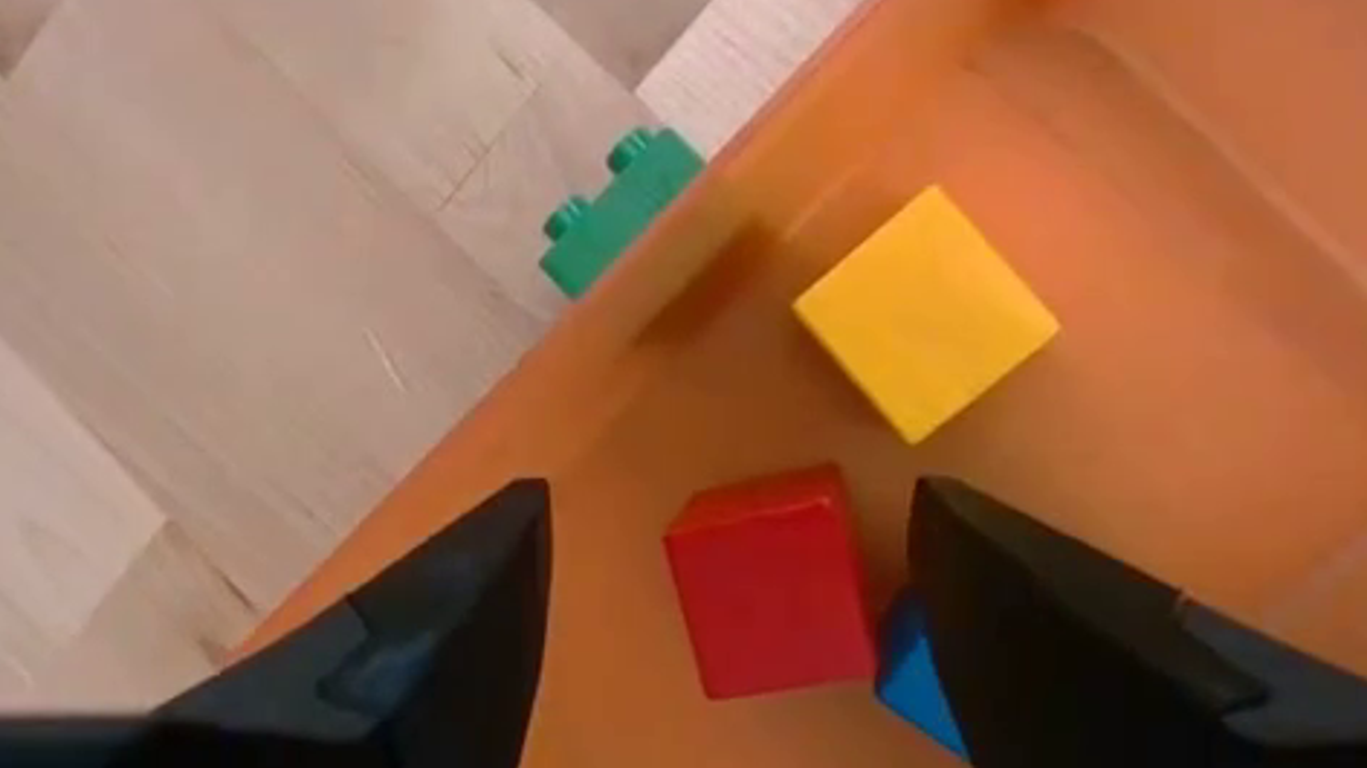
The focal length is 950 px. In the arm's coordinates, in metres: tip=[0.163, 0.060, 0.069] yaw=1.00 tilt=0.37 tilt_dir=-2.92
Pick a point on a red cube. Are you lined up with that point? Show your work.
Red cube: at (768, 578)
Where the gripper would land: (818, 419)
Gap right in the image ~ -0.004 m
Gap up in the image ~ -0.022 m
Image right, in the arm's axes = (cos(yaw), sin(yaw)) = (cos(1.00), sin(1.00)) = (0.540, 0.841)
Image up, in the arm's axes = (-sin(yaw), cos(yaw)) = (-0.841, 0.540)
Move = gap right * image right + gap up * image up = -0.004 * (0.540, 0.841) + (-0.022) * (-0.841, 0.540) = (0.016, -0.015) m
Target = tip + move = (0.163, 0.060) + (0.016, -0.015) = (0.179, 0.045) m
Distance to move = sqrt(0.016**2 + (-0.015)**2) = 0.022 m
Lined up (within 0.02 m)? 0.022 >= 0.02, so no
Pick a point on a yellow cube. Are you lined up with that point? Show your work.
Yellow cube: at (922, 311)
Where the gripper would land: (818, 419)
Gap right in the image ~ 0.019 m
Gap up in the image ~ 0.023 m
Image right, in the arm's axes = (cos(yaw), sin(yaw)) = (cos(1.00), sin(1.00)) = (0.540, 0.841)
Image up, in the arm's axes = (-sin(yaw), cos(yaw)) = (-0.841, 0.540)
Move = gap right * image right + gap up * image up = 0.019 * (0.540, 0.841) + 0.023 * (-0.841, 0.540) = (-0.009, 0.028) m
Target = tip + move = (0.163, 0.060) + (-0.009, 0.028) = (0.154, 0.088) m
Distance to move = sqrt((-0.009)**2 + 0.028**2) = 0.029 m
Lined up (within 0.02 m)? 0.029 >= 0.02, so no
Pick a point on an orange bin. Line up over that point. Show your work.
Orange bin: at (1241, 221)
Where the gripper would land: (818, 419)
Gap right in the image ~ 0.073 m
Gap up in the image ~ 0.038 m
Image right, in the arm's axes = (cos(yaw), sin(yaw)) = (cos(1.00), sin(1.00)) = (0.540, 0.841)
Image up, in the arm's axes = (-sin(yaw), cos(yaw)) = (-0.841, 0.540)
Move = gap right * image right + gap up * image up = 0.073 * (0.540, 0.841) + 0.038 * (-0.841, 0.540) = (0.007, 0.082) m
Target = tip + move = (0.163, 0.060) + (0.007, 0.082) = (0.170, 0.142) m
Distance to move = sqrt(0.007**2 + 0.082**2) = 0.082 m
Lined up already (within 0.02 m)? 0.082 >= 0.02, so no
